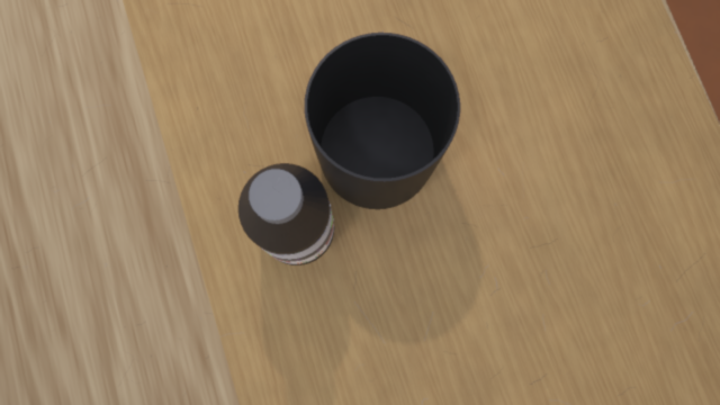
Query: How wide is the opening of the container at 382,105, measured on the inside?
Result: Approximately 9.5 centimetres.
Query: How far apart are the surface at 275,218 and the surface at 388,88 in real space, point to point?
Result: Approximately 17.6 centimetres.
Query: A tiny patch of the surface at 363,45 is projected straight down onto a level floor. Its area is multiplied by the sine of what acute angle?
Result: Approximately 1 degree.
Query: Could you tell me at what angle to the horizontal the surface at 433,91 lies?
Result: Approximately 89 degrees.
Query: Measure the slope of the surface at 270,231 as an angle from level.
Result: Approximately 59 degrees.
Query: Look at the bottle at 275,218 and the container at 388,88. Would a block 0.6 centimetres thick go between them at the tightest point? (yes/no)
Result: Yes.
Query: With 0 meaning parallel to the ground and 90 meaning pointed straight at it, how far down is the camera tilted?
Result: Approximately 79 degrees.
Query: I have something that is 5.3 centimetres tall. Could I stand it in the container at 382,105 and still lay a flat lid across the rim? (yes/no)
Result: Yes.
